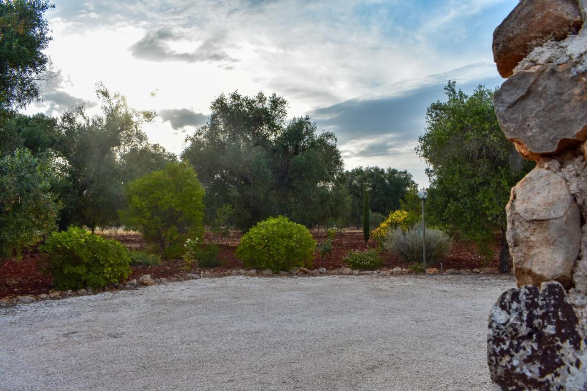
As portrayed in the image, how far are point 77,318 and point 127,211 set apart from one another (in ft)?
27.5

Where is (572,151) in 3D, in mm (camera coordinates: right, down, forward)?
(1196, -189, 1845)

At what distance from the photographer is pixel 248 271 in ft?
39.8

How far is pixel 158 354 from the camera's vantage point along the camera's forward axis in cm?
501

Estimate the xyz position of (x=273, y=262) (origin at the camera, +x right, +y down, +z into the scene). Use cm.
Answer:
(-57, 187, 1201)

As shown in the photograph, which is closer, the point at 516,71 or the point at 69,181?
the point at 516,71

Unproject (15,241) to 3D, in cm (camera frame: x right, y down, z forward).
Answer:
(-575, 96, 890)

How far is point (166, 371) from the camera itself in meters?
4.46

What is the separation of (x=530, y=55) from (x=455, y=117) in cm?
1019

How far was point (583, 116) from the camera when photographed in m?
1.74

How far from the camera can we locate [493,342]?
1.76 metres

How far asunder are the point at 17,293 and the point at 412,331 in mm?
8100

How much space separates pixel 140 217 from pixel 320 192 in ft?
28.9

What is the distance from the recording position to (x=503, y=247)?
11.8 m

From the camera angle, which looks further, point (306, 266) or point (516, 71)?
point (306, 266)

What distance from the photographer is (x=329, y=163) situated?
2138 centimetres

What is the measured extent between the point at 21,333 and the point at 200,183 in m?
9.73

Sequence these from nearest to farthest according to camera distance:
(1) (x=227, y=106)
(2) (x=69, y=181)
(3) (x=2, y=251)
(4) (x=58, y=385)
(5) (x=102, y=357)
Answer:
(4) (x=58, y=385)
(5) (x=102, y=357)
(3) (x=2, y=251)
(2) (x=69, y=181)
(1) (x=227, y=106)

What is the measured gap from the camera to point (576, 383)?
5.26ft

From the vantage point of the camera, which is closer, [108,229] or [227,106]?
[227,106]

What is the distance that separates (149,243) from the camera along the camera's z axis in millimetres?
14938

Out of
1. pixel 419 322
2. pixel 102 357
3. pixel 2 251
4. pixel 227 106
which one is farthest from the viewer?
pixel 227 106

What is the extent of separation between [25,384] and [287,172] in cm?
1647
